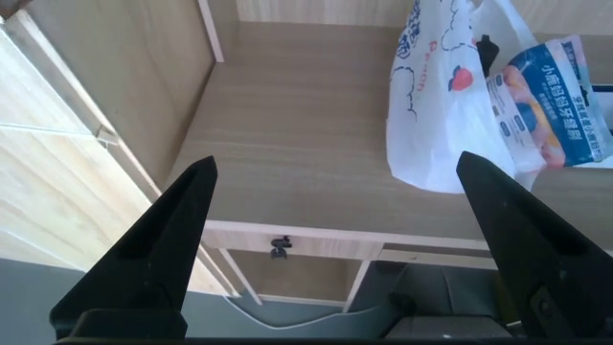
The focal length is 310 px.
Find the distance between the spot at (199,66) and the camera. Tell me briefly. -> It's about 543 millimetres away.
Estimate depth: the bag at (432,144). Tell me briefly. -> Maybe 358 millimetres.
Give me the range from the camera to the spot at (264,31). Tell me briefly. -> 645 millimetres, roughly.
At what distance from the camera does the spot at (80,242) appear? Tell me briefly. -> The depth is 699 millimetres.
